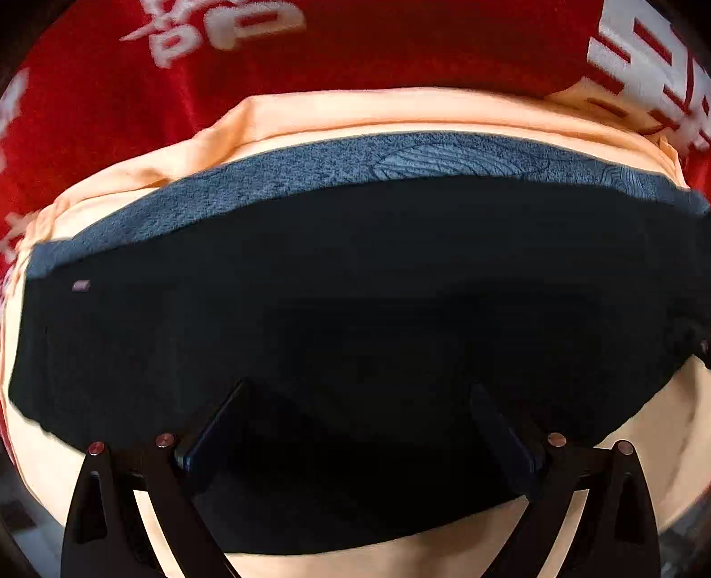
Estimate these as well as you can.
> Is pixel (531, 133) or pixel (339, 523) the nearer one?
It looks like pixel (339, 523) is nearer.
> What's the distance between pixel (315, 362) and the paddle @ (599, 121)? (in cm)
I don't see the paddle anywhere in the frame.
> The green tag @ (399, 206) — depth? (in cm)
I'd need a view that shows the green tag, and this one doesn't.
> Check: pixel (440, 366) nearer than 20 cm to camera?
Yes.
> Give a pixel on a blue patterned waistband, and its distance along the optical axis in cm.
(357, 161), 13.8 cm
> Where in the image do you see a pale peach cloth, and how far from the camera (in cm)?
(447, 112), 14.3 cm
